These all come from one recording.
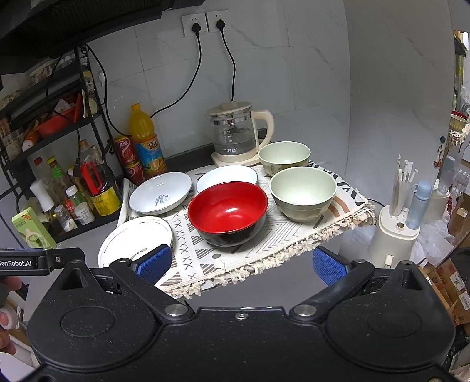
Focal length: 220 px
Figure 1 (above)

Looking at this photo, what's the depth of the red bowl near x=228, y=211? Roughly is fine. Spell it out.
twenty-one inches
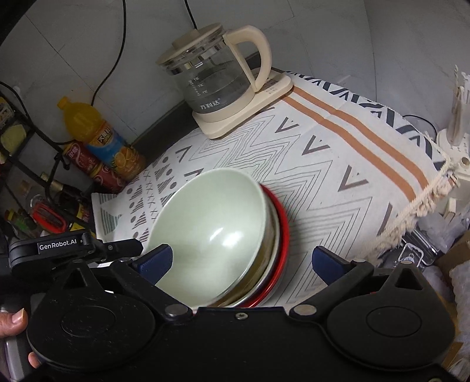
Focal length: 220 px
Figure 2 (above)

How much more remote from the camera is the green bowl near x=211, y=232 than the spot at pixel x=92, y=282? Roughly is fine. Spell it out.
seven inches
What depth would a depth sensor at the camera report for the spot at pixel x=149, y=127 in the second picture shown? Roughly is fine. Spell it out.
twenty-two inches
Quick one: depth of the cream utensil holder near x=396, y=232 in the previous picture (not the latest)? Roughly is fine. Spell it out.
twenty-eight inches
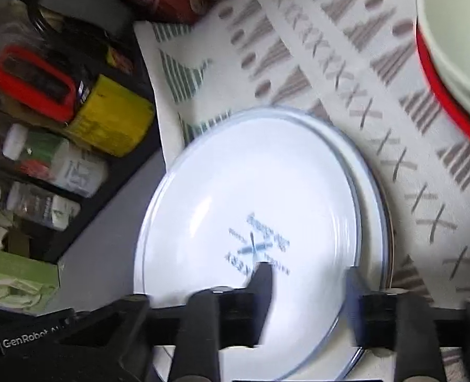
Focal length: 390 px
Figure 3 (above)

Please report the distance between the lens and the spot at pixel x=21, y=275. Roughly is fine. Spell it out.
nineteen inches
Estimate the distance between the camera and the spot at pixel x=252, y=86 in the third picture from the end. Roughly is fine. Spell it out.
thirty-two inches
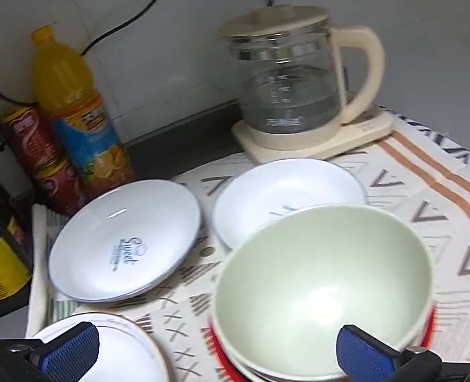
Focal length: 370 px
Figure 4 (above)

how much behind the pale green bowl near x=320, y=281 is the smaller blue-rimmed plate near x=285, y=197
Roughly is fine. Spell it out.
six inches
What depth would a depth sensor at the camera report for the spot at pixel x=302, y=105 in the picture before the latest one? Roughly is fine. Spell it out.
twelve inches
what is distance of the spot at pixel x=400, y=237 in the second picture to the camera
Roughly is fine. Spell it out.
nine inches
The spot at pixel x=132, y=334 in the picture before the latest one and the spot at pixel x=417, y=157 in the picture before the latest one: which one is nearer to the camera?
the spot at pixel x=132, y=334 in the picture before the latest one
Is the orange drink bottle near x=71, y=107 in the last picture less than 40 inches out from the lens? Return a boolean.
true
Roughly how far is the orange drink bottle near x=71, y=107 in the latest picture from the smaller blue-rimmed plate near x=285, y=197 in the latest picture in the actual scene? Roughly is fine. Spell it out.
twelve inches
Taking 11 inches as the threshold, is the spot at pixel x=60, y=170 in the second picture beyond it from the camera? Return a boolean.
true
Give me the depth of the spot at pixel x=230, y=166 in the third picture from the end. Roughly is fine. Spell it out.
sixteen inches
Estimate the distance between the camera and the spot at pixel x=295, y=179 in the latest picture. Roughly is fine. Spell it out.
nineteen inches
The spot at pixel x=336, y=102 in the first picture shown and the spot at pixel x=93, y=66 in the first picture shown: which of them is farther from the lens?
the spot at pixel x=336, y=102 in the first picture shown
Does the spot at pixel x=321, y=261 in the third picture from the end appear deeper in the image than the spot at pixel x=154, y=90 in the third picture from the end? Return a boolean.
false
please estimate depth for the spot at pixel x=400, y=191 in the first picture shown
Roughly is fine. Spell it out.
twenty-eight inches
